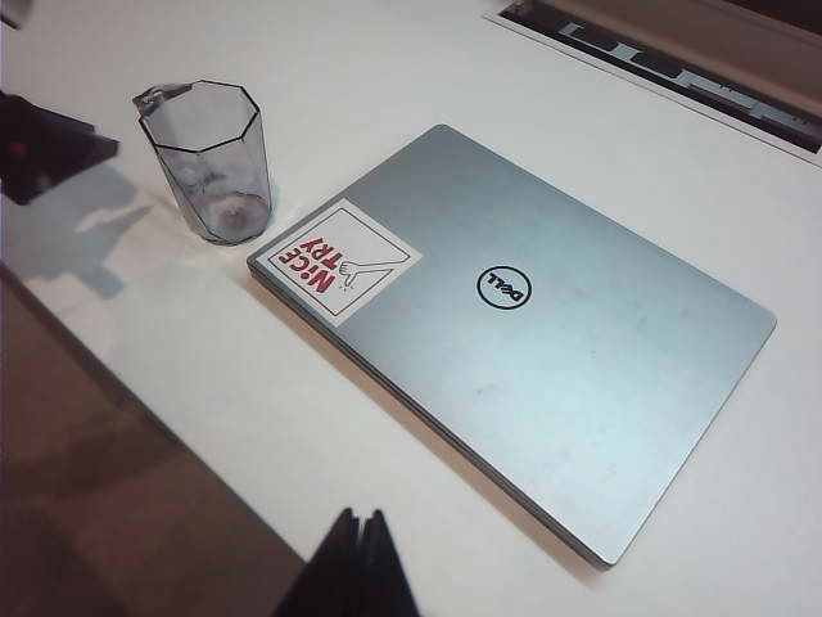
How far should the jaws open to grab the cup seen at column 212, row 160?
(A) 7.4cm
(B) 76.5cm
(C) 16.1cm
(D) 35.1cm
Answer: A
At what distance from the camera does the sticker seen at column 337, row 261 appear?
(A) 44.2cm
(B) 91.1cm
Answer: A
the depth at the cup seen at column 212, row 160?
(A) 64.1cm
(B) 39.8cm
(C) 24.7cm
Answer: B
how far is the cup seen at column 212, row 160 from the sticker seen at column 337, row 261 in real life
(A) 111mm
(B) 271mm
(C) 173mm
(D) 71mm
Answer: A
